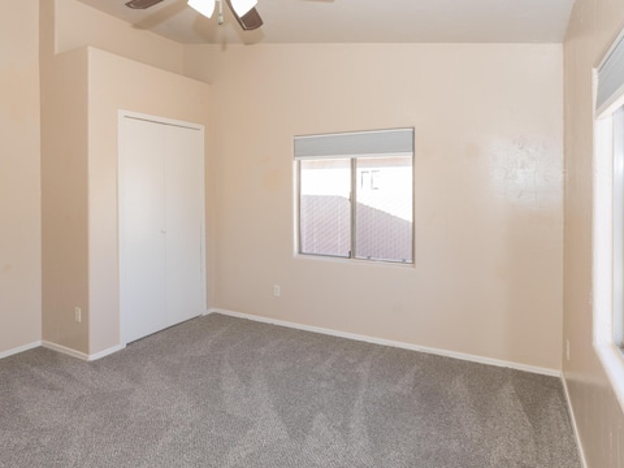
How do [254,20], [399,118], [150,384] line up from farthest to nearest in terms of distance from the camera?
[399,118] > [150,384] > [254,20]

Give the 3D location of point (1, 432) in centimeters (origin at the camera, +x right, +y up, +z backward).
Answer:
(-178, -114, -236)

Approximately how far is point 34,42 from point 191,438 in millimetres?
3606

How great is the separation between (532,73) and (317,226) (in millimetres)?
2270

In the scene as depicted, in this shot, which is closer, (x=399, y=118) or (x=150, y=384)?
(x=150, y=384)

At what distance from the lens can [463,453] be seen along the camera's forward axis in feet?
6.91

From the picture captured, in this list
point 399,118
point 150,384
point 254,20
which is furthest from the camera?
point 399,118

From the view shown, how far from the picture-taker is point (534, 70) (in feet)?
9.67

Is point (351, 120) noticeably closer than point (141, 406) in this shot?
No

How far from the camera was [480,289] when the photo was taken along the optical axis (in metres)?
3.25

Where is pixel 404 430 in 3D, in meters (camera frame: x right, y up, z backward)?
(0.54, -1.14, -2.32)

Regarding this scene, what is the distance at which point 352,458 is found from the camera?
2093 millimetres

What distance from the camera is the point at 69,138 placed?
3460 mm

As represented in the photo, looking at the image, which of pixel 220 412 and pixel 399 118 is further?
pixel 399 118

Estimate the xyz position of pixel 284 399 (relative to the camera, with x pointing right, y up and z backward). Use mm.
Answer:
(-184, -1106, -2695)

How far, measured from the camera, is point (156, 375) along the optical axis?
309 cm

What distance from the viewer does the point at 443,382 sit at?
2901mm

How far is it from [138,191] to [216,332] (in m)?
1.53

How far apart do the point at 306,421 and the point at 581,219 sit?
6.48 feet

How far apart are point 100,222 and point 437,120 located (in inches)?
116

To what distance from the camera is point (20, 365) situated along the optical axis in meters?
3.29

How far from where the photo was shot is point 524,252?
3074mm

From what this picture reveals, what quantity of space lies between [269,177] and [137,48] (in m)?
1.87
